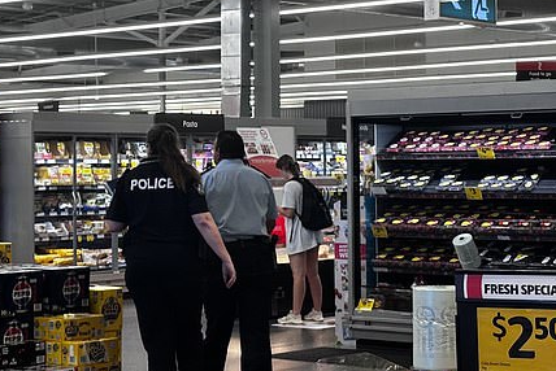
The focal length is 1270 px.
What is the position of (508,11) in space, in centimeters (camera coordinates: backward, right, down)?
(-2212, 400, -303)

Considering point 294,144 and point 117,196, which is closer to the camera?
point 117,196

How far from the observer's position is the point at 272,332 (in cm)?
1138

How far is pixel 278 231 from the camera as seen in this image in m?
13.5

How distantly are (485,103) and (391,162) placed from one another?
3.75ft

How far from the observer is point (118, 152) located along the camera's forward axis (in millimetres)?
14885

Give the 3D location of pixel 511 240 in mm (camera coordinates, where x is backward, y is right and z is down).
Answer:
(-8508, 1563, 370)

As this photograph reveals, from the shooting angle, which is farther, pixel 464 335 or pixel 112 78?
pixel 112 78

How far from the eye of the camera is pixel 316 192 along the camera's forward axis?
1115cm

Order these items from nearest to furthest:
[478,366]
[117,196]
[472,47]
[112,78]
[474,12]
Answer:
[478,366], [117,196], [474,12], [472,47], [112,78]

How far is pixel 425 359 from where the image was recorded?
182 inches

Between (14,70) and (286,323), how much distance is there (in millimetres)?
22762

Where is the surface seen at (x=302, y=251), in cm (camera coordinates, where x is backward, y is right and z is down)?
(-1112, 21, 58)

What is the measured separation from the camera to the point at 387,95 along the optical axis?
8.45 m

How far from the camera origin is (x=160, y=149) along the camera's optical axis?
6703mm

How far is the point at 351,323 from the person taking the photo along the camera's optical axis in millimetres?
8715

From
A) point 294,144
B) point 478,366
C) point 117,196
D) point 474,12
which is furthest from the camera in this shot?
point 294,144

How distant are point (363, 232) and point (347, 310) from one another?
565 mm

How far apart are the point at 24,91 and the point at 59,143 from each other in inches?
758

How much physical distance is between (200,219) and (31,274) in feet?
3.43

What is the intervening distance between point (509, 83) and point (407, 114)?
0.73 metres

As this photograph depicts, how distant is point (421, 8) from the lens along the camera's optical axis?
23.8m

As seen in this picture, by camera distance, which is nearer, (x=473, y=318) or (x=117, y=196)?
(x=473, y=318)
